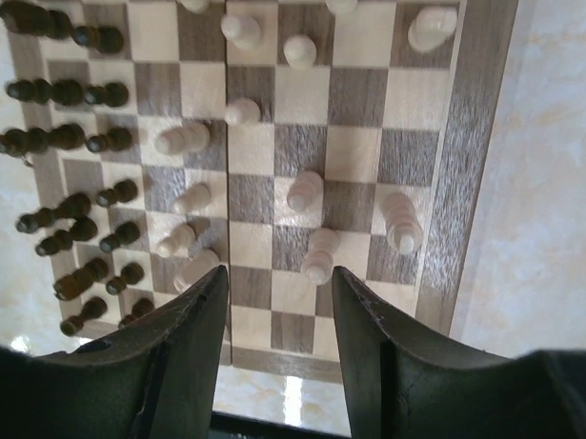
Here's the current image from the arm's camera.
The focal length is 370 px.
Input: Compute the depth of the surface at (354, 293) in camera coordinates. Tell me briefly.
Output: Maybe 10.9 cm.
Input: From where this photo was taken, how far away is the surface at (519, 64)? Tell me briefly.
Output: Maybe 20.3 cm.
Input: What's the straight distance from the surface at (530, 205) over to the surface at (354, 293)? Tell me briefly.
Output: The distance is about 17.2 cm.
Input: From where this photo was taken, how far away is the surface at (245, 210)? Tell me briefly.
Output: 23.3 cm.
